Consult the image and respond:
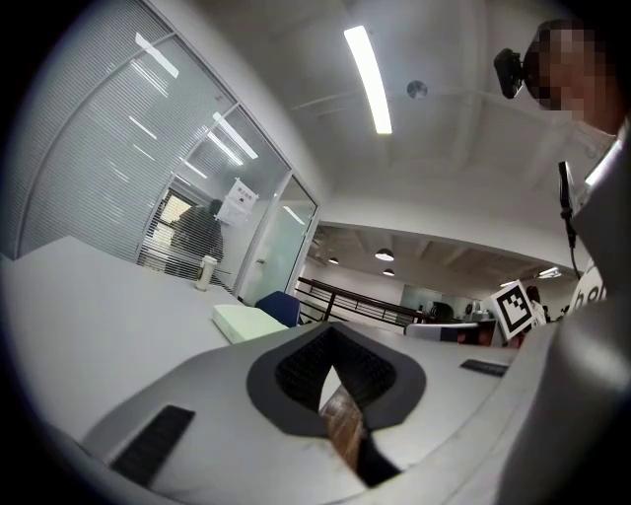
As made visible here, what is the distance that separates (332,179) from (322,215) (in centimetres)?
81.0

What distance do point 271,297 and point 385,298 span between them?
6.581 m

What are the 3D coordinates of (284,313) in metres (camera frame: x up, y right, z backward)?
(-0.559, -0.349, -1.210)

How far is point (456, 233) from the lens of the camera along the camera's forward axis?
173.7 cm

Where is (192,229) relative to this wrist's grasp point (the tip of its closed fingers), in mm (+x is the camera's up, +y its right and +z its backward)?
(229, -1179, -951)

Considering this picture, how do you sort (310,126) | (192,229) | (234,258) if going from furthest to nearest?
(310,126)
(234,258)
(192,229)

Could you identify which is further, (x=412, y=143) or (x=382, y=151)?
(x=382, y=151)

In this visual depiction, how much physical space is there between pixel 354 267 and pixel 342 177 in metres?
5.232

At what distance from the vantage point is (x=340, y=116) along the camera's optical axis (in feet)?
6.333

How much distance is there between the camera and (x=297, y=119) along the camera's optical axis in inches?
67.87

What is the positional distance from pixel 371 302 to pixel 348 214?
1549 mm

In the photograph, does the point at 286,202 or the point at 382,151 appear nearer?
the point at 286,202

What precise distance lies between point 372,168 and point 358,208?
3.316ft

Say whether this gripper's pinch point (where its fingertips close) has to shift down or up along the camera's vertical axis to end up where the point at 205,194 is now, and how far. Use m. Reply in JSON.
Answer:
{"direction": "up", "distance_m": 0.545}

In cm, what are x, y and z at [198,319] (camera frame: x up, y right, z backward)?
(-25.8, -46.2, -42.0)

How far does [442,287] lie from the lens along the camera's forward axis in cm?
585.9

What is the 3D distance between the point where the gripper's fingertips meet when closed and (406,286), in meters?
8.396

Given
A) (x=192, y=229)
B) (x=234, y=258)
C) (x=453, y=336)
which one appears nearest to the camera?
(x=453, y=336)

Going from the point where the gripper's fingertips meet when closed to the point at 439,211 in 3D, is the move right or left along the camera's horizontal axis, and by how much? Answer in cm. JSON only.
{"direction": "right", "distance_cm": 176.8}

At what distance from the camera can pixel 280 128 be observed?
1.560 meters

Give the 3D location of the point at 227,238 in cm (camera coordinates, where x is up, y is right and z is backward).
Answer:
(11.3, -101.2, -138.2)

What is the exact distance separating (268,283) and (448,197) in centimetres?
315.9

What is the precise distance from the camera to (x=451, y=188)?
6.341 ft

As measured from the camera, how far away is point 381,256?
3.900 metres

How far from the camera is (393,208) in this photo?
2.297 metres

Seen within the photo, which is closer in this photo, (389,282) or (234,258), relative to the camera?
(234,258)

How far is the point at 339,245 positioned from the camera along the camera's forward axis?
26.070 ft
